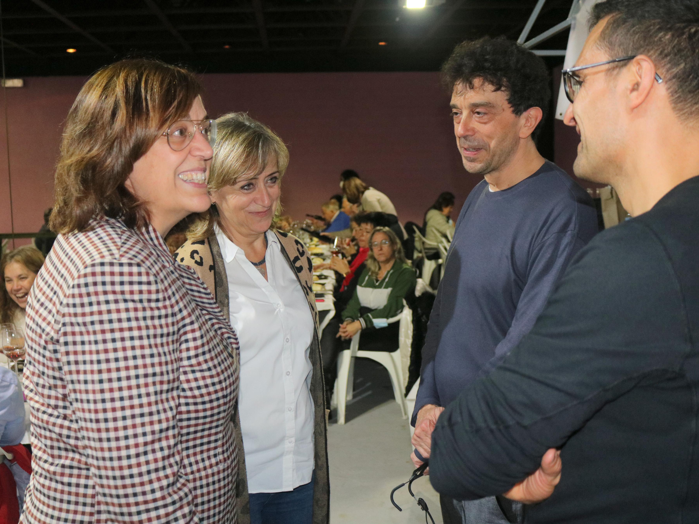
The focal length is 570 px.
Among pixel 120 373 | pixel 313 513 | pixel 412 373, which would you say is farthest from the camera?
pixel 412 373

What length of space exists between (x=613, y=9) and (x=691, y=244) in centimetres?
44

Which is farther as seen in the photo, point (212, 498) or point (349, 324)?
point (349, 324)

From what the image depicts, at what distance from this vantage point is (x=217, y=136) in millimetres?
1701

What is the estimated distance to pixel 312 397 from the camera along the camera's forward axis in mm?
1689

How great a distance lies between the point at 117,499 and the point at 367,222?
4590 millimetres

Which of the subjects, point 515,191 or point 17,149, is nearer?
point 515,191

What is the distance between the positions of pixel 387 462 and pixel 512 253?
2.51 metres

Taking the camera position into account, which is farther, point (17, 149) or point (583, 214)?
point (17, 149)

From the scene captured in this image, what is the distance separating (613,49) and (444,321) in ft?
3.00

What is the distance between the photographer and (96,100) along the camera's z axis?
40.9 inches

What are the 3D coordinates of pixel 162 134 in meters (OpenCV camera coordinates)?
(-0.35, -0.24, 1.07)

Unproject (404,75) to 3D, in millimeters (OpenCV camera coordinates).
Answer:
(1062, -3614, 10929)

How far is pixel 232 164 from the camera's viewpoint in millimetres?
1687

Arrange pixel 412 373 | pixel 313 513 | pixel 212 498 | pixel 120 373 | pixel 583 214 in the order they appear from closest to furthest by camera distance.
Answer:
pixel 120 373 → pixel 212 498 → pixel 583 214 → pixel 313 513 → pixel 412 373

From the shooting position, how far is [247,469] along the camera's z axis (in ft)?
5.04

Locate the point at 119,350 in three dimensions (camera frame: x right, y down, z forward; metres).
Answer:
(-0.36, 0.14, 0.89)

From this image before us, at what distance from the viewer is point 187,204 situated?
44.4 inches

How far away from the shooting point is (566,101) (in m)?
3.28

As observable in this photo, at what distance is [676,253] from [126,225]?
0.89 meters

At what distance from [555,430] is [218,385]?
0.62 metres

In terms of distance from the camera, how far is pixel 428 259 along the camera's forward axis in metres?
7.02

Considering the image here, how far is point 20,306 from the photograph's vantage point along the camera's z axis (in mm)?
3048
